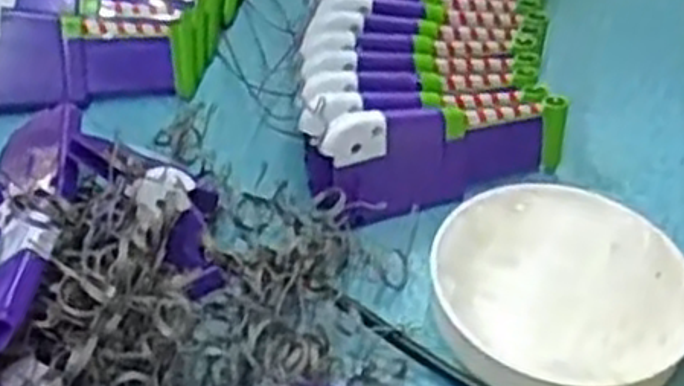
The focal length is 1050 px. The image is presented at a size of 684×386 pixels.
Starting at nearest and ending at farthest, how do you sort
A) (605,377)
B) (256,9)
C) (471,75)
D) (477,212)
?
(605,377), (477,212), (471,75), (256,9)

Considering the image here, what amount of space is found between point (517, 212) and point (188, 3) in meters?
0.21

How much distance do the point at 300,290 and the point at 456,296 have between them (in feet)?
0.20

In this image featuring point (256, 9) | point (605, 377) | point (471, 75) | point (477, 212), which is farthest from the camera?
point (256, 9)

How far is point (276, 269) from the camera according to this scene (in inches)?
16.35

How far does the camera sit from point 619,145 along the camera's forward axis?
0.53m

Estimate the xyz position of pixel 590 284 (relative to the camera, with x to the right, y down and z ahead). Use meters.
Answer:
(0.103, 0.038, 0.435)

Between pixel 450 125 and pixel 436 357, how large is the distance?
0.11 meters

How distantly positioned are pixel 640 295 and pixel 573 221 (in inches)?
1.74

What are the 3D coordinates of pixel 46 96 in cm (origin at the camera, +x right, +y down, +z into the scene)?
(-14.5, -4.7, 51.1)

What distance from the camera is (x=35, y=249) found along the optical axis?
35.7 cm

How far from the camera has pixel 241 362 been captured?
395mm

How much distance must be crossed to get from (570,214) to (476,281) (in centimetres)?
5.5

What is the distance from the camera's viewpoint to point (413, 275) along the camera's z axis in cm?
45.5

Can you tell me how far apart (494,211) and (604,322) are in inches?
2.66

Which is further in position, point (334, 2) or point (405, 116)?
point (334, 2)

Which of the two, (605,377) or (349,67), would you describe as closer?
(605,377)

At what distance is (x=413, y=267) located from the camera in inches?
18.04

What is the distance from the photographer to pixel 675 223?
0.49 metres

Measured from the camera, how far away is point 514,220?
458 mm

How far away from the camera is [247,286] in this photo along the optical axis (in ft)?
1.33

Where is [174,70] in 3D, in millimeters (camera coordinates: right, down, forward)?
(-85, -62, 527)
